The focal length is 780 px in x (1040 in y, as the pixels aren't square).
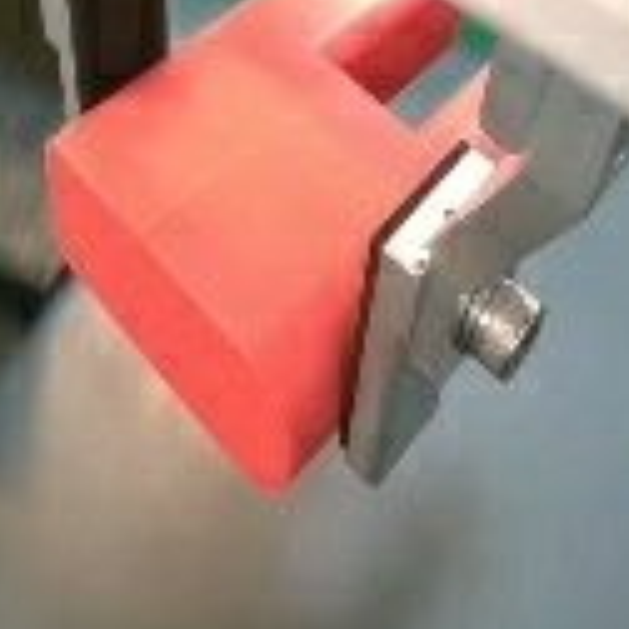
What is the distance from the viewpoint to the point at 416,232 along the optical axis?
115 mm

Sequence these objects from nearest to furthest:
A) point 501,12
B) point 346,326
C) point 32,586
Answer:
1. point 501,12
2. point 346,326
3. point 32,586

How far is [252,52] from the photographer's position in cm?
16.4

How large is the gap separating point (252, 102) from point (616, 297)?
170mm

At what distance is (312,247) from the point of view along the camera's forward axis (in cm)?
13.7

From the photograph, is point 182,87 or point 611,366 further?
point 611,366

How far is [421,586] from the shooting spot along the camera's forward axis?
0.212 meters

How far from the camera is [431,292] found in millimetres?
114

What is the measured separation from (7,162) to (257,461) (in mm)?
191

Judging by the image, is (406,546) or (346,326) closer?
(346,326)

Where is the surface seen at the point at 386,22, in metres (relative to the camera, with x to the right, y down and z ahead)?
(0.015, -0.047, 0.179)

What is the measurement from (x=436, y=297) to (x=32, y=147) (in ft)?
0.701

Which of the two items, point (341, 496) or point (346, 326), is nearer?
point (346, 326)

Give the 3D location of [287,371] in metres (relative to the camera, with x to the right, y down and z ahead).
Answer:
(-0.005, 0.007, 0.125)

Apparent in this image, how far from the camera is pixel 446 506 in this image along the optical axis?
0.742 feet

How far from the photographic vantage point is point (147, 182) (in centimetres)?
14.1

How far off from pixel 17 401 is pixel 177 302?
0.403 ft

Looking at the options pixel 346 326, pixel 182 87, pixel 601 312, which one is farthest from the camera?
pixel 601 312

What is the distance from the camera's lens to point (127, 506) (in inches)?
8.45

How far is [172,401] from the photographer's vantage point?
0.237m

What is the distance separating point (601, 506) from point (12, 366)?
0.590 feet

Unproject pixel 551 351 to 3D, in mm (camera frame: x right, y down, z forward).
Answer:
(75, 10, 263)

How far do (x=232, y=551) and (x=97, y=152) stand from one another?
0.100 metres
